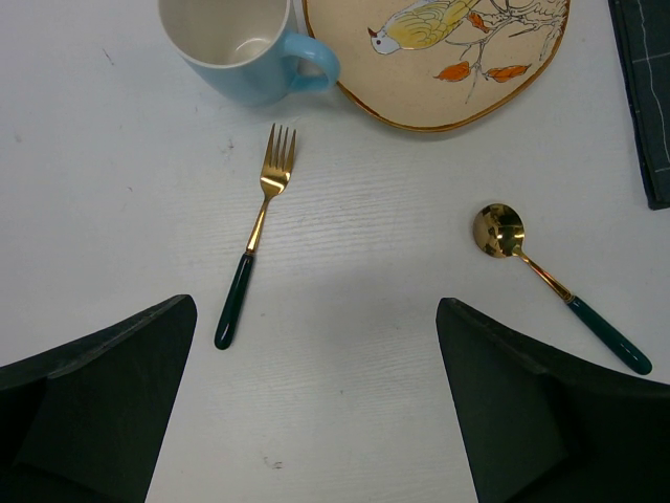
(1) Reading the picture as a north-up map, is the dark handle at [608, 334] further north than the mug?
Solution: no
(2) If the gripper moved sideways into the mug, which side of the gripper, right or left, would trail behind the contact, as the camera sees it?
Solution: right
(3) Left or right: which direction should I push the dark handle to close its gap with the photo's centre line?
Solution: left
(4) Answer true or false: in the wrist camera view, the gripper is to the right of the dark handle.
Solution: false
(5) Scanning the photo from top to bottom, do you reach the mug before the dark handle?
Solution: yes
